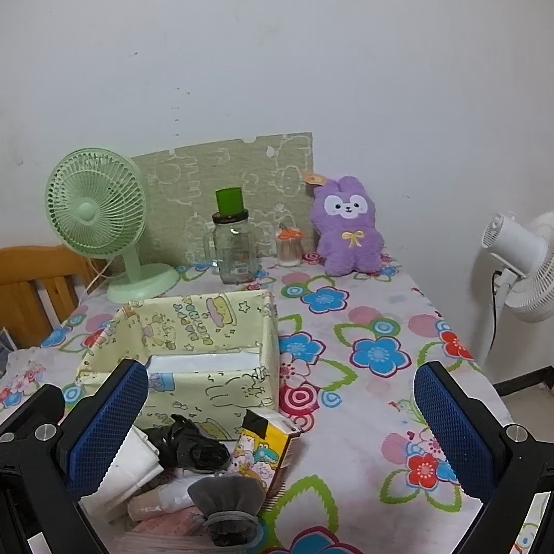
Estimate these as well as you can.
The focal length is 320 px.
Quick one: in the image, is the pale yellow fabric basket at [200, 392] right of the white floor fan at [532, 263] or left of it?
left
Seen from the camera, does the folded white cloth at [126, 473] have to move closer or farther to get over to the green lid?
farther
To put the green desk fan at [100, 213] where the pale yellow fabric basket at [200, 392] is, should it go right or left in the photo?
right
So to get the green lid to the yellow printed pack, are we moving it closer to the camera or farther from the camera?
closer
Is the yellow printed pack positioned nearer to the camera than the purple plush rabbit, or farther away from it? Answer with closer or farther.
closer
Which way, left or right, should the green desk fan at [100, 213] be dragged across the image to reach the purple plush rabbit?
right
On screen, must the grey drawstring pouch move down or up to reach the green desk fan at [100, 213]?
up
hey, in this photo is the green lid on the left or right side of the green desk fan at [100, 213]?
right
